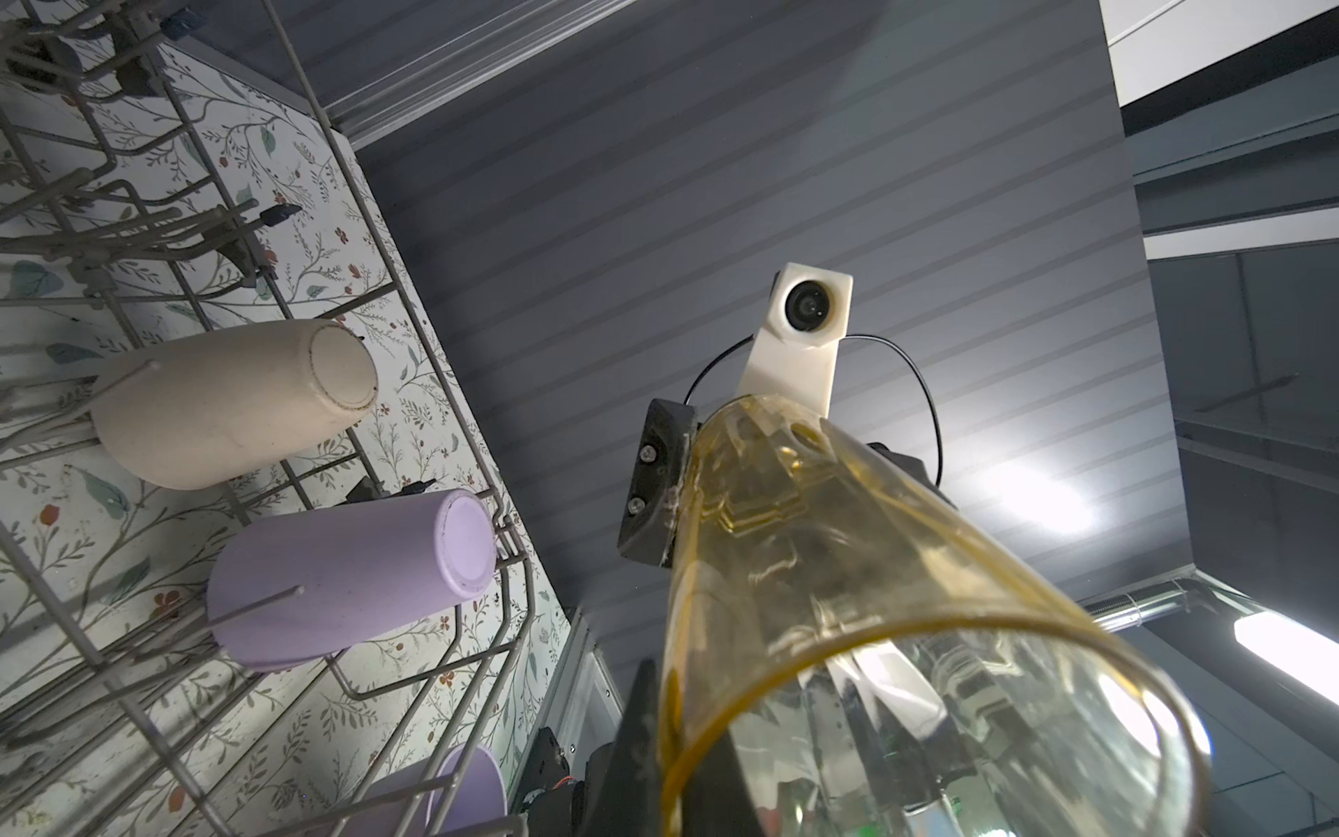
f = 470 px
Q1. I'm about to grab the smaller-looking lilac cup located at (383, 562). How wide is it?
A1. 7.4 cm

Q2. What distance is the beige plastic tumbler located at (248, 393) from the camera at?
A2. 23.1 cm

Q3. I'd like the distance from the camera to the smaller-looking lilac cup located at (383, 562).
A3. 25.2 cm

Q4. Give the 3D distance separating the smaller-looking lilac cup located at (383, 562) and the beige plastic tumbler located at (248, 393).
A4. 10.2 cm

